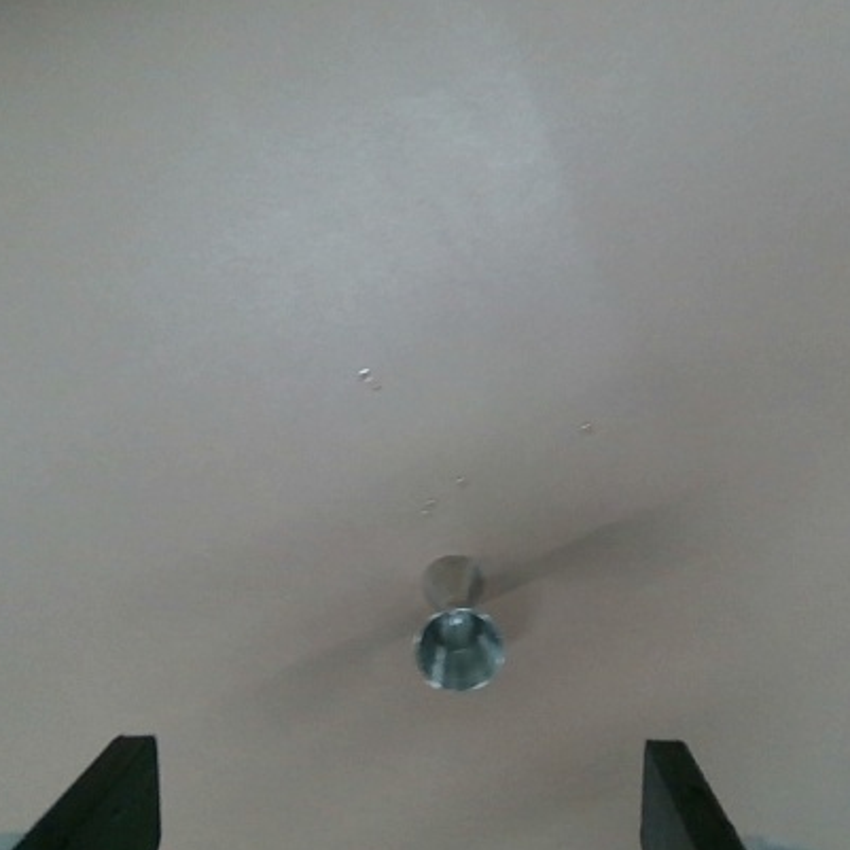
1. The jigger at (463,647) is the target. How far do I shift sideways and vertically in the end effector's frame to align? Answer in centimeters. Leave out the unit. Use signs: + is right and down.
[1.3, 7.4]
